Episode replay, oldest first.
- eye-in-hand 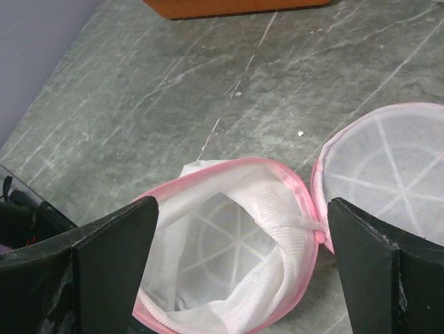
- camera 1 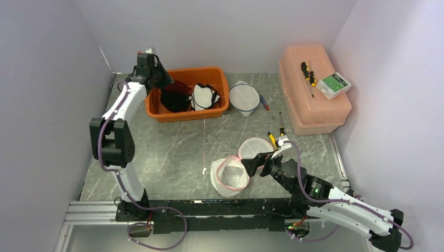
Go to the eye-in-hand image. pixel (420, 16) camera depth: 30.3 cm
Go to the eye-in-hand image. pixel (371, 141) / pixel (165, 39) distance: 40.2 cm
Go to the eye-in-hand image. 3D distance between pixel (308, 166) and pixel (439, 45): 18.1 cm
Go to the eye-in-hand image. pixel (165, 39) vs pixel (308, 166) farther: pixel (165, 39)
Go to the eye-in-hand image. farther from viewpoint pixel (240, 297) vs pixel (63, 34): pixel (63, 34)
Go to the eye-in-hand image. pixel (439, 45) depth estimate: 28.1 cm
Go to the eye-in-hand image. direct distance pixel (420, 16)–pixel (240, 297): 34.0 cm
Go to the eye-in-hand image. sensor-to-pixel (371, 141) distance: 27.1 cm
